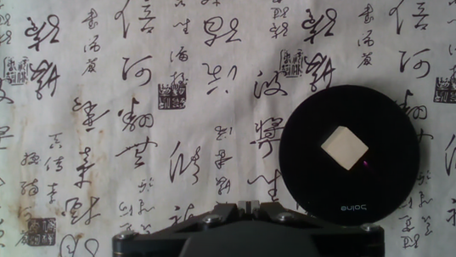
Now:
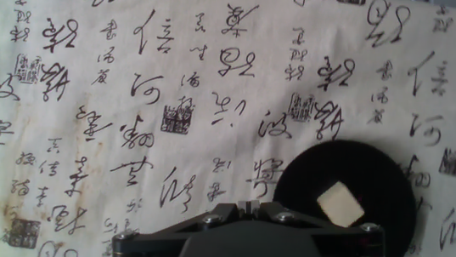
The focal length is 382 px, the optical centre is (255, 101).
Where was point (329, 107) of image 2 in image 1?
[319, 59]
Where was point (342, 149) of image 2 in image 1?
[337, 96]
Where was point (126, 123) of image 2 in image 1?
[123, 108]
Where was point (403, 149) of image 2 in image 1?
[396, 85]
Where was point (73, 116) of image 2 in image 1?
[69, 109]
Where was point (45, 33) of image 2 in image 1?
[27, 33]
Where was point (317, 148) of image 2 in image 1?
[313, 99]
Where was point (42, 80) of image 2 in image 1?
[32, 79]
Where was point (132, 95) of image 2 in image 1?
[124, 79]
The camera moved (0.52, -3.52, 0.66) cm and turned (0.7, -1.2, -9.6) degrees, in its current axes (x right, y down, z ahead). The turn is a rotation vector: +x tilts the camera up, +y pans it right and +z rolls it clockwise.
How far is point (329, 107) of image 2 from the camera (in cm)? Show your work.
In image 1: (319, 59)
Lens distortion: small
With the camera's turn undone = (319, 59) rotated by (-0.7, 1.2, 9.6) degrees = (333, 75)
Shift in y = 75 − 107 = -32 px
Pixels from centre = 75 − 101 = -26 px
Depth = (focal length × move down − pixels from centre × move ahead) ÷ shift = (382 × (-3.52) − (-26) × 0.66) ÷ (-32) = (-1344.64 − (-17.16)) ÷ (-32) = -1327.48 ÷ (-32) = 41.5 cm
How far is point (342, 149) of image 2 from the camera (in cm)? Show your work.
In image 1: (337, 96)
Lens distortion: small
With the camera's turn undone = (337, 96) rotated by (-0.7, 1.2, 9.6) degrees = (345, 115)
Shift in y = 115 − 149 = -34 px
Pixels from centre = 115 − 101 = 14 px
Depth = (focal length × move down − pixels from centre × move ahead) ÷ shift = (382 × (-3.52) − 14 × 0.66) ÷ (-34) = (-1344.64 − 9.24) ÷ (-34) = -1353.88 ÷ (-34) = 39.8 cm
